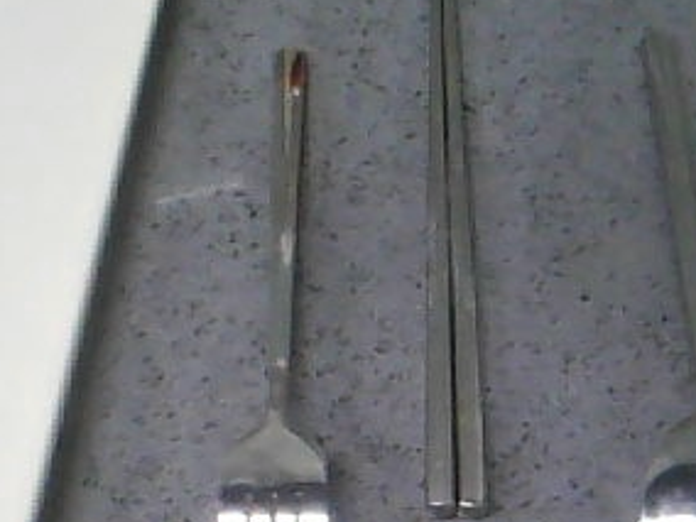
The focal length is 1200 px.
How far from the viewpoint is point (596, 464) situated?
28.2cm

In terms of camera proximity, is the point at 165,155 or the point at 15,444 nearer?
the point at 15,444

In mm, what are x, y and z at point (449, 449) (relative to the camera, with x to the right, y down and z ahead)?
(24, 45, 283)

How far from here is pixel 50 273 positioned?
316mm

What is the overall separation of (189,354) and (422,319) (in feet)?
0.196

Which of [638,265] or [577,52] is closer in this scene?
[638,265]

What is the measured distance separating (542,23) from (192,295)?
0.142 meters

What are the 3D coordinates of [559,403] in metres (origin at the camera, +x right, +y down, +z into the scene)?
(0.052, 0.035, 0.292)

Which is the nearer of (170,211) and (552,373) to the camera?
(552,373)

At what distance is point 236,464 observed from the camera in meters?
0.283

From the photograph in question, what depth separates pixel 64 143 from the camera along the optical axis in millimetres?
344

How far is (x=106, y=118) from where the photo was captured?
1.143ft

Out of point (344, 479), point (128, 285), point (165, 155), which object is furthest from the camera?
point (165, 155)

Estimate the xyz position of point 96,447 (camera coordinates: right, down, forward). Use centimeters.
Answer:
(-6.0, 4.5, 28.7)

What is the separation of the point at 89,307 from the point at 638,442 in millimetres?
139

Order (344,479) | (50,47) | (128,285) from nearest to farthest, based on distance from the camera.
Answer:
(344,479)
(128,285)
(50,47)

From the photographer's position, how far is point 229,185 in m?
0.336

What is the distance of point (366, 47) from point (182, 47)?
0.182 feet

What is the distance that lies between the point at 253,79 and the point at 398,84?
4.3 cm

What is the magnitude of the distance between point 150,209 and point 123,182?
0.013 m

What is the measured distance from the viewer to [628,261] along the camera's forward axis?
318mm

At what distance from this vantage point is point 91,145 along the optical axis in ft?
1.125

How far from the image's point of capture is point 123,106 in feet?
1.103
